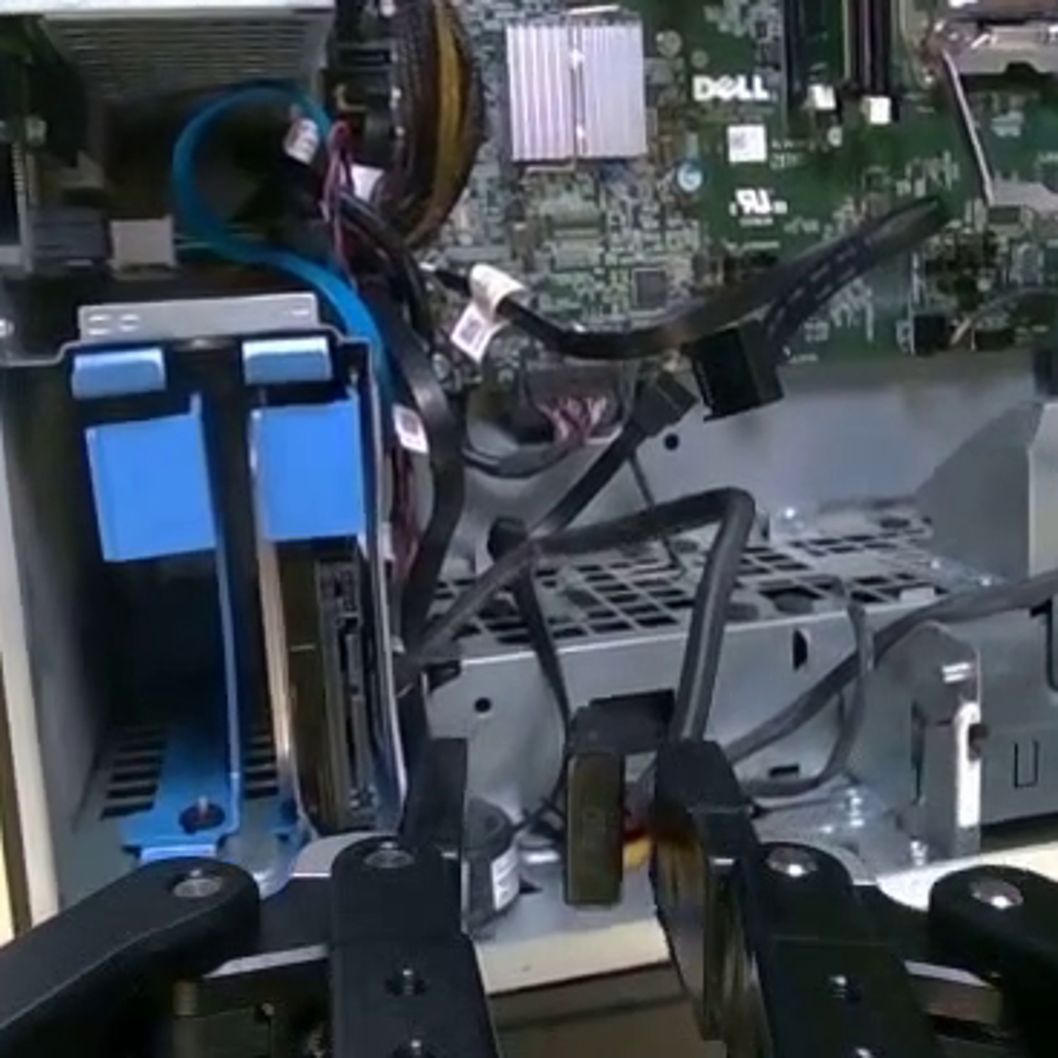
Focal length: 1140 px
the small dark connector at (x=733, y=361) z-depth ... 183 mm
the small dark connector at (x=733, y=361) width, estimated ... 14 mm
